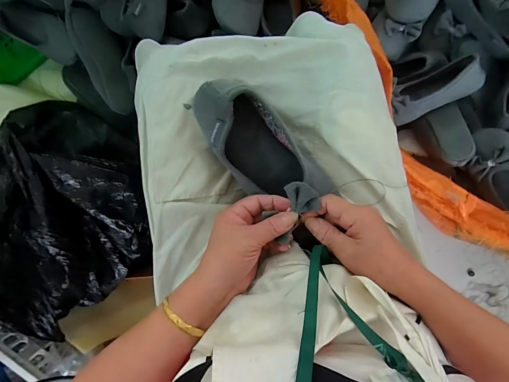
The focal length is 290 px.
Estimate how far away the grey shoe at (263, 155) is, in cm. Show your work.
Edge pixels: (202, 84), (310, 211)
Physical span across the line of sight ~ 19.6 cm
Span in pixels = sqrt((310 - 202)**2 + (211 - 84)**2) = 167 px
Distance = focal length * physical span / span in pixels = 290 * 19.6 / 167 = 34.0 cm
